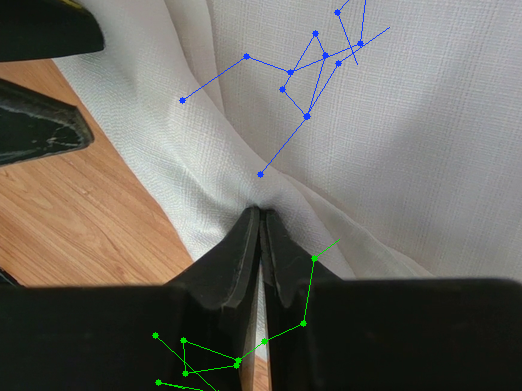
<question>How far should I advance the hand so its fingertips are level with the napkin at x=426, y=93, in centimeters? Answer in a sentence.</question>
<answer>The remaining forward travel before the fingers are even with the napkin at x=426, y=93 is 1.5 centimeters.</answer>
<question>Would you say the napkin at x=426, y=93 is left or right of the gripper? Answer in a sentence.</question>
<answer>To grasp the napkin at x=426, y=93, the jaws have to slide right.</answer>
